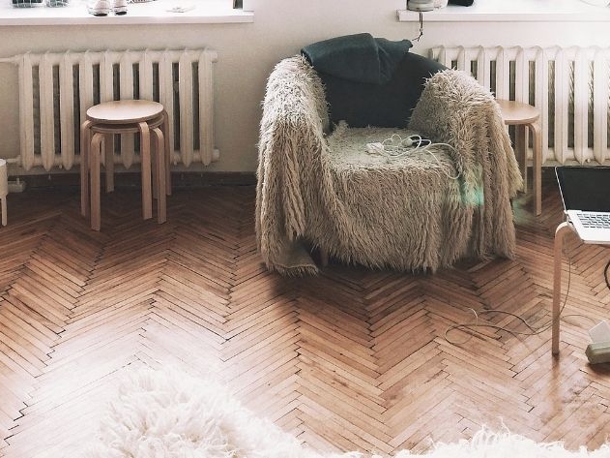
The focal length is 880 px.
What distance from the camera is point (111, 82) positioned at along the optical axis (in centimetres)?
422

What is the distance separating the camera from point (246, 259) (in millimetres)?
3684

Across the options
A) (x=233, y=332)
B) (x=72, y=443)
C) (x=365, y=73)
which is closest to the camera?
(x=72, y=443)

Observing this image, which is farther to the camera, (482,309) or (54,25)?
(54,25)

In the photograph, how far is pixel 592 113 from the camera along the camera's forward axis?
4.41 m

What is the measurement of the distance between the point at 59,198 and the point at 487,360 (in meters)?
2.36

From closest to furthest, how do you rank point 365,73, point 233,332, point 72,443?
point 72,443, point 233,332, point 365,73

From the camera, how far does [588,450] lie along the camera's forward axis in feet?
8.02

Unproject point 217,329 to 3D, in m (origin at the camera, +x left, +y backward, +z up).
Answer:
(0.31, -3.10, -0.35)

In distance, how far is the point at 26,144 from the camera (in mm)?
4261

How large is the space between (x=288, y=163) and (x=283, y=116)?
7.0 inches

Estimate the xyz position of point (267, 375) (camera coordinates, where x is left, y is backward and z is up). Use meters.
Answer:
(0.12, -2.83, -0.47)

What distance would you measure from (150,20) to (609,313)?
8.10 ft

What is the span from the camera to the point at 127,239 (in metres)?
3.86

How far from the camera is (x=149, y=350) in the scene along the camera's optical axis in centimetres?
296

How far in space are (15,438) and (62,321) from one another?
27.8 inches

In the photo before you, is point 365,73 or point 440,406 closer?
point 440,406

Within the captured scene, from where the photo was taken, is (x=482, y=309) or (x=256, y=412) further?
(x=482, y=309)

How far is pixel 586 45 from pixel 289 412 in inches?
105

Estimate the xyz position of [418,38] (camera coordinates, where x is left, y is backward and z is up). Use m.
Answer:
(-0.55, -4.31, 0.93)

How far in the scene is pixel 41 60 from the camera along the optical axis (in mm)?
4188

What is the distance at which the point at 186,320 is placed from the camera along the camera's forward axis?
3169mm

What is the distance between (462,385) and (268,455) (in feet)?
2.65
